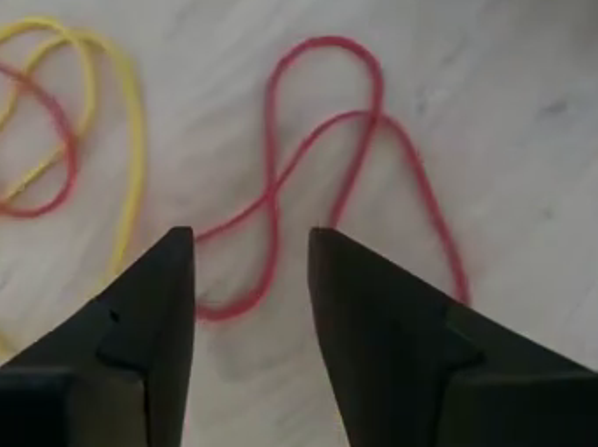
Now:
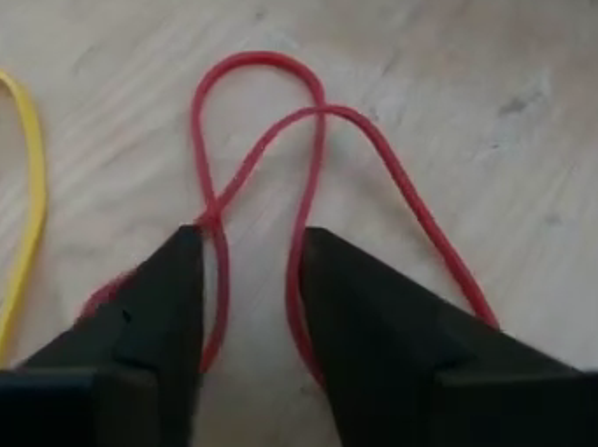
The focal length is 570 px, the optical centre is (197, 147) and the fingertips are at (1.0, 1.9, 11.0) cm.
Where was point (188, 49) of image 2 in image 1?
[272, 17]
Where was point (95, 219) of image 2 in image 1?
[185, 174]
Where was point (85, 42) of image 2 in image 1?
[175, 3]
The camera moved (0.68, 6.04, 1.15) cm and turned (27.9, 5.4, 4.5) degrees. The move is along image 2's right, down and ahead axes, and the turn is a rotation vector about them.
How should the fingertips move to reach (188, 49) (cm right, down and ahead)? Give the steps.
Same point in image 1: (272, 17)
Lens distortion: small
Without the rotation = (272, 17) rotated by (-27.9, -5.4, -4.5) degrees = (218, 297)
Parallax in y = 297 - 49 = 248 px
Pixels from centre = 297 - 147 = 150 px
Depth = (focal length * move down - pixels from centre * move ahead) / parallax = (570 * 6.04 - 150 * 1.15) / 248 = (3442.8 - 172.5) / 248 = 3270.3 / 248 = 13.2 cm
Right of the camera = (x - centre x) * depth / focal length = (188 - 197) * 13.2 / 570 = -0.2 cm
Down from the camera = (y - centre y) * depth / focal length = (49 - 147) * 13.2 / 570 = -2.3 cm
From the fingertips = (right, down, depth) - fingertips = (-0.2, -2.3, 13.2) - (1.0, 1.9, 11.0) = (-1.2, -4.2, 2.2) cm
Between the fingers? no
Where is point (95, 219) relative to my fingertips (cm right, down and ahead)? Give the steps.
Same point in image 1: (185, 174)
Lens distortion: small
Without the rotation = (185, 174) rotated by (-27.9, -5.4, -4.5) degrees = (138, 489)
Parallax in y = 489 - 219 = 270 px
Pixels from centre = 489 - 147 = 342 px
Depth = (focal length * move down - pixels from centre * move ahead) / parallax = (570 * 6.04 - 342 * 1.15) / 270 = (3442.8 - 393.3) / 270 = 3049.5 / 270 = 11.3 cm
Right of the camera = (x - centre x) * depth / focal length = (95 - 197) * 11.3 / 570 = -2.0 cm
Down from the camera = (y - centre y) * depth / focal length = (219 - 147) * 11.3 / 570 = 1.4 cm
From the fingertips = (right, down, depth) - fingertips = (-2.0, 1.4, 11.3) - (1.0, 1.9, 11.0) = (-3.0, -0.5, 0.3) cm
Between the fingers? maybe
